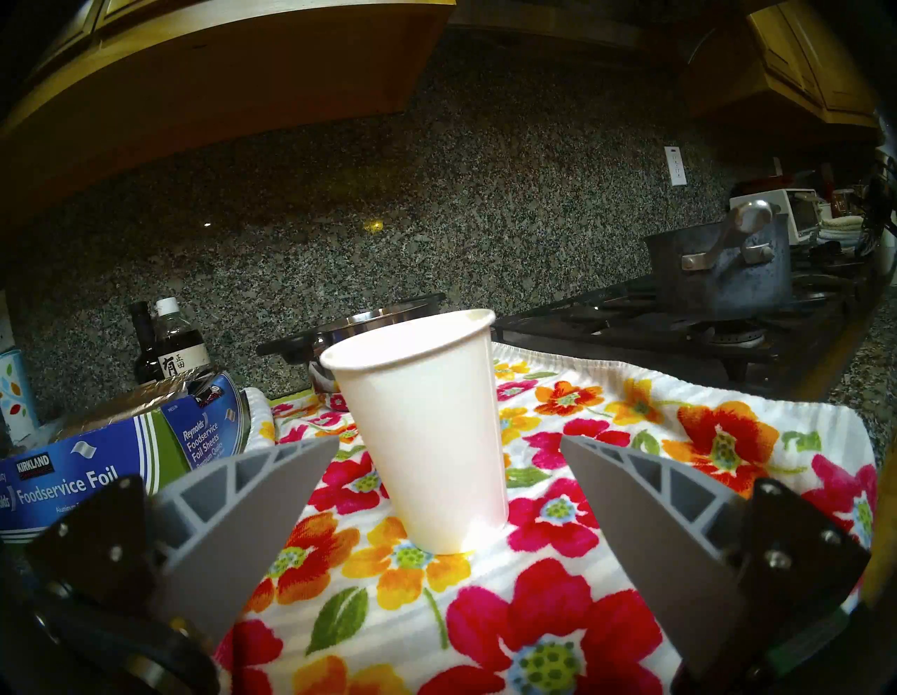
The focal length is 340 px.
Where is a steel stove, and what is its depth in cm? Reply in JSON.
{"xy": [761, 356], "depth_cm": 22.5}
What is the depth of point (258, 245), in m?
0.548
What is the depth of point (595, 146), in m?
0.755
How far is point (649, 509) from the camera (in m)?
0.068
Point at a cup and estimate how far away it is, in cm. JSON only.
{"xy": [415, 380], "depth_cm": 12.9}
